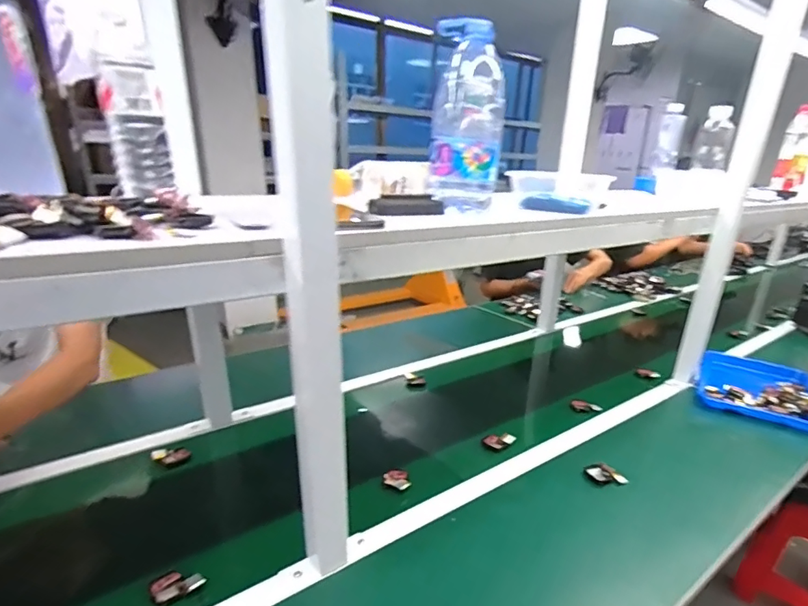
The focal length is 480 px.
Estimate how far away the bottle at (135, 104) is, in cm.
58.1
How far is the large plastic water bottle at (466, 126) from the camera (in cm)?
70.4
